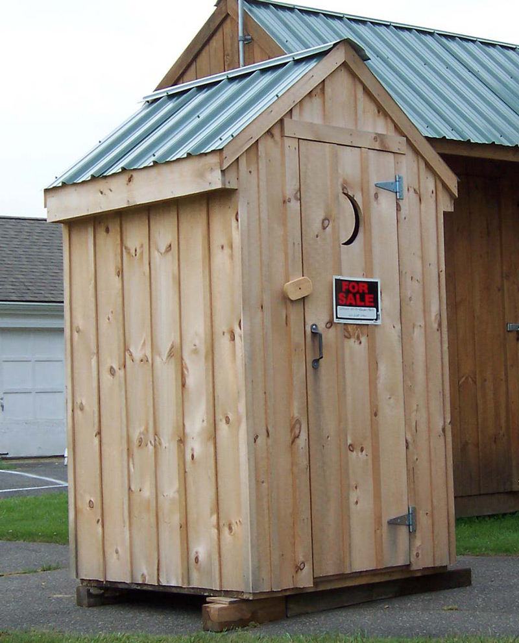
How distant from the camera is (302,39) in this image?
33.4ft

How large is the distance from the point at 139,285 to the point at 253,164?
98 centimetres

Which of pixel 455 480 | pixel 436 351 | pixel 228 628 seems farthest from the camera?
pixel 455 480

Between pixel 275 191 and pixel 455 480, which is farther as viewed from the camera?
pixel 455 480

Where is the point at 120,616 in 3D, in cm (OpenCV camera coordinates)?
(-77, 163, 638)

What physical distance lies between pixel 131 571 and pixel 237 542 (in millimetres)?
855

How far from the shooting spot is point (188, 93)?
736cm

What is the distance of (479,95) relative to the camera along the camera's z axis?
10266 millimetres

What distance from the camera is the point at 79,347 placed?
6816 mm

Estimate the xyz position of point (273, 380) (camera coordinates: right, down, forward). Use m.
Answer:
(0.07, 0.31, 6.02)

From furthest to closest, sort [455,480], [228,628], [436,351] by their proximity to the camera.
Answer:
[455,480] → [436,351] → [228,628]

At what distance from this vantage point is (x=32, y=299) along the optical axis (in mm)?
20859

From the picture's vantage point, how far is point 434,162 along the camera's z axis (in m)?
6.95

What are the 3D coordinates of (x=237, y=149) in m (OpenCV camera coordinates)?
(-0.12, -0.89, 5.95)

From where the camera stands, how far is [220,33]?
10977 mm

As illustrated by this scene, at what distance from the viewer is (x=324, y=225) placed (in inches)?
250

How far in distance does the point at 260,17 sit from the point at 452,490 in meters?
5.21

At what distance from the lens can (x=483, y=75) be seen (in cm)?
1084

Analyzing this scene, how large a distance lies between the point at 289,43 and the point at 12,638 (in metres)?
6.13

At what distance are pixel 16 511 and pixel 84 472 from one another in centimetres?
552

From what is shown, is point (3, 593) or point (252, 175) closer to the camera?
point (252, 175)

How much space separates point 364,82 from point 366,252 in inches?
39.0
